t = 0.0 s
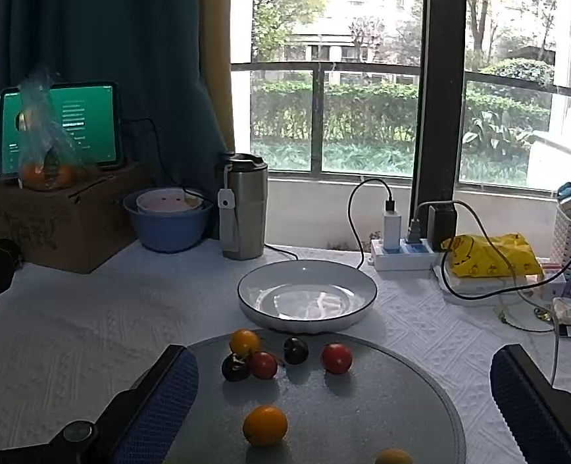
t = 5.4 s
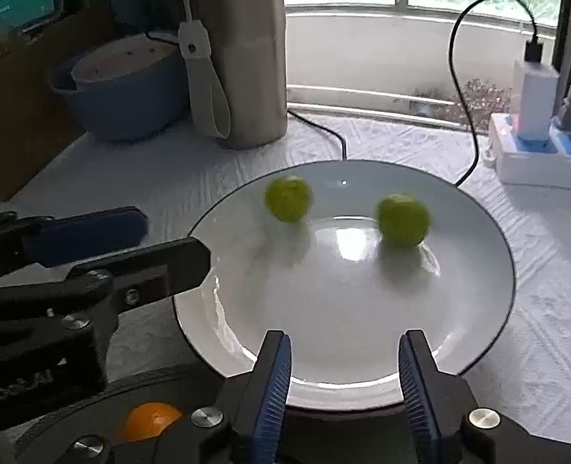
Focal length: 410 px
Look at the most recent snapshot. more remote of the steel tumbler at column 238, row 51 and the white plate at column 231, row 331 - The steel tumbler
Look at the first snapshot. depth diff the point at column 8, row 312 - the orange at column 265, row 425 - 0.18 m
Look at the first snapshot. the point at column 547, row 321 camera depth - 0.43 m
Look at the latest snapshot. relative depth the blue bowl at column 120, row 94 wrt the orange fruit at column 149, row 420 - 0.18 m
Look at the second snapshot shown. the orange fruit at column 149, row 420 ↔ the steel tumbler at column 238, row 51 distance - 0.26 m
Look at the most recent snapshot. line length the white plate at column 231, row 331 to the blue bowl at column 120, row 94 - 0.25 m
